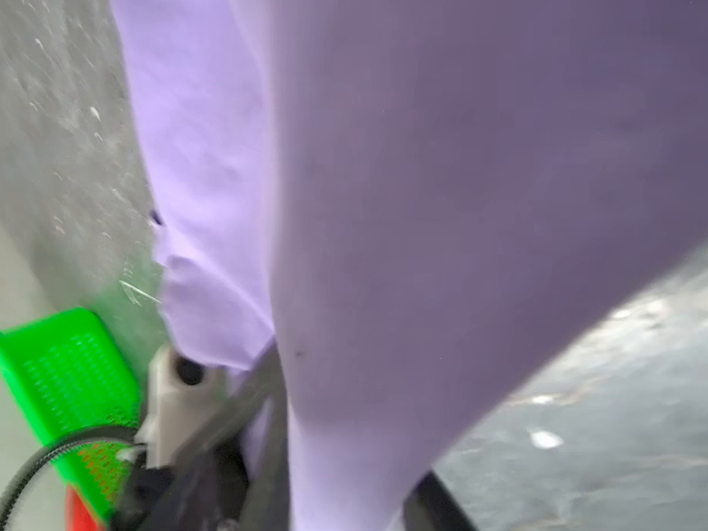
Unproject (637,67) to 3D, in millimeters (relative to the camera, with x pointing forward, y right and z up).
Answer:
(88, 59, 40)

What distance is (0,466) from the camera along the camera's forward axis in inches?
20.64

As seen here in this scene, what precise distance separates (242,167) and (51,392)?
37.0cm

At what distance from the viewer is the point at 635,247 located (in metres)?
0.104

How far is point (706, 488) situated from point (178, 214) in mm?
219

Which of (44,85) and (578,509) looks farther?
(44,85)

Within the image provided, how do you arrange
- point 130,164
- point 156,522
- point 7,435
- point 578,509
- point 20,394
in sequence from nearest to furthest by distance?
point 156,522 → point 578,509 → point 130,164 → point 20,394 → point 7,435

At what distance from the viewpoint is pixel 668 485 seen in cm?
13.1

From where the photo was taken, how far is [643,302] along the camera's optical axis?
0.366 feet

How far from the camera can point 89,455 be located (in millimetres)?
362

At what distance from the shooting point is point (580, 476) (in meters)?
0.147

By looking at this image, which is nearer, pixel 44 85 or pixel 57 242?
pixel 44 85

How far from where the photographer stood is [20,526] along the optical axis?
0.518 metres

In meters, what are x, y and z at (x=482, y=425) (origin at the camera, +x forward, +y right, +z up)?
(0.162, 0.050, -0.060)

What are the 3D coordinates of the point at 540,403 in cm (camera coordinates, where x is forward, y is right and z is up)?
(14.2, 6.3, -4.4)

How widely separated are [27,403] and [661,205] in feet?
1.593

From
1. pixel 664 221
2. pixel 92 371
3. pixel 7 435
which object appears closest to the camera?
pixel 664 221

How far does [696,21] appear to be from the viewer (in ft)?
0.264

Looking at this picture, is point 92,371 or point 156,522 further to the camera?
point 92,371

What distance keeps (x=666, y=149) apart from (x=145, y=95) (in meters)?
0.201

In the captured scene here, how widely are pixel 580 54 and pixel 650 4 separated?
1.3cm

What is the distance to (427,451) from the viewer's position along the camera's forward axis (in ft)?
0.336

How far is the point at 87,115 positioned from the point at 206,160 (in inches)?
5.87
